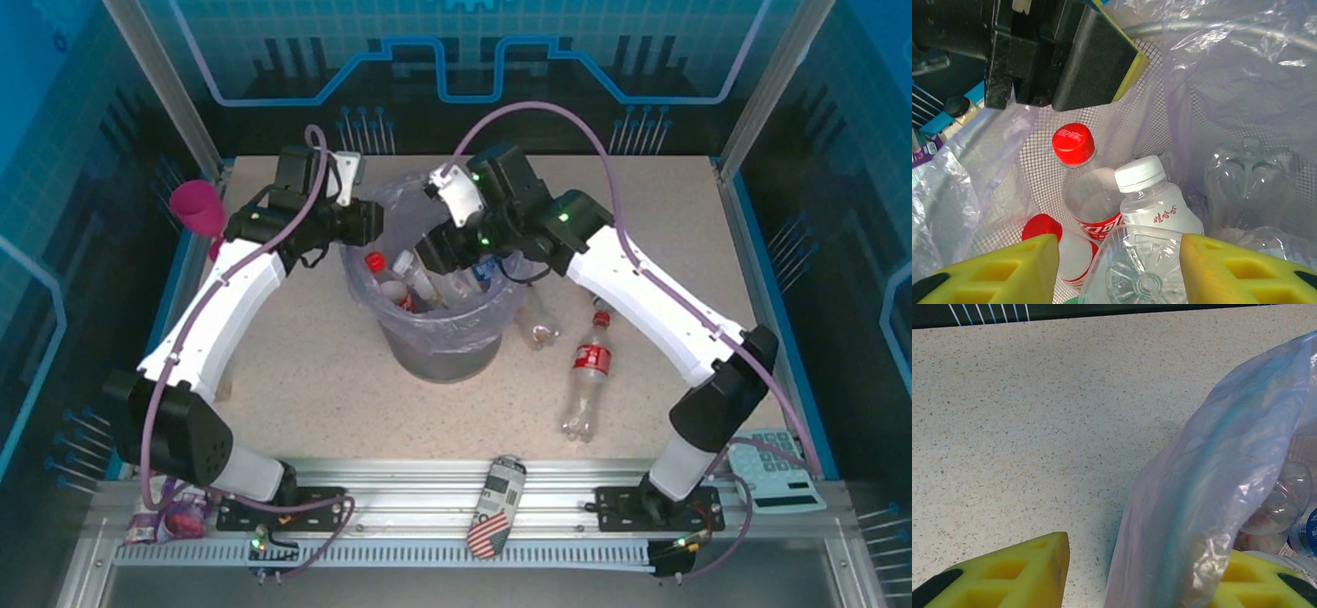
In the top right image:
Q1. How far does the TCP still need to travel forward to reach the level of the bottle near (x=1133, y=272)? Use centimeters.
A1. about 5.8 centimeters

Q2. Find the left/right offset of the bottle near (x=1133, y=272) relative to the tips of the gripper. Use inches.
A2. 0.5 inches to the right

